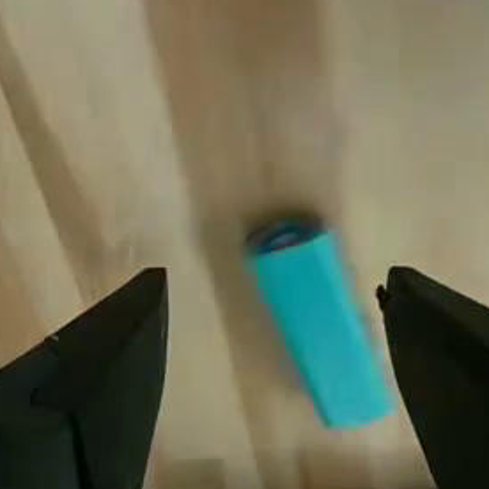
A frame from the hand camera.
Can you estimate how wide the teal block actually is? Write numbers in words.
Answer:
Twenty-four millimetres
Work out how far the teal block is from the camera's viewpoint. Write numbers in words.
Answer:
One hundred sixty-four millimetres
